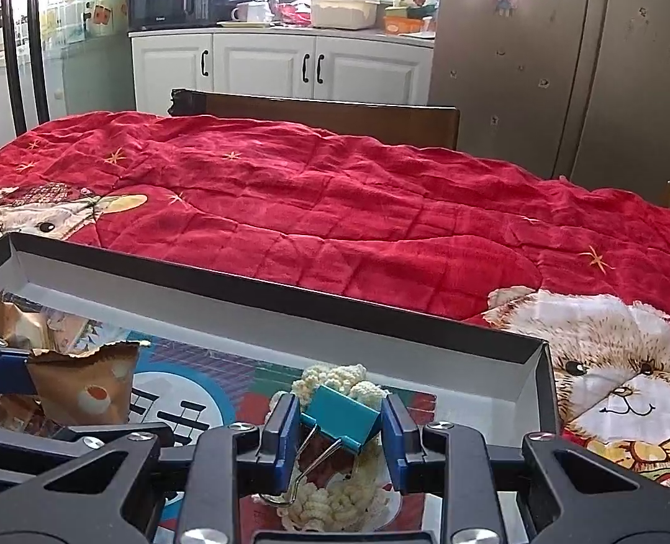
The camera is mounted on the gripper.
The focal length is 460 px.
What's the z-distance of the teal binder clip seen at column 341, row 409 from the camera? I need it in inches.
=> About 5.7 in from the camera.
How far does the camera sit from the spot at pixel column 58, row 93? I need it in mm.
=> About 1649 mm from the camera.
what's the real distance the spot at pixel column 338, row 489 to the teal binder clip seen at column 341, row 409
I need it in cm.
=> The distance is about 3.0 cm.
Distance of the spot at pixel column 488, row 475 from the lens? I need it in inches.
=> Looks like 2.8 in.
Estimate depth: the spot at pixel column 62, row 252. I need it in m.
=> The spot at pixel column 62, row 252 sits about 0.243 m away.
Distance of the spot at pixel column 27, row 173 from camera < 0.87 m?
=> yes
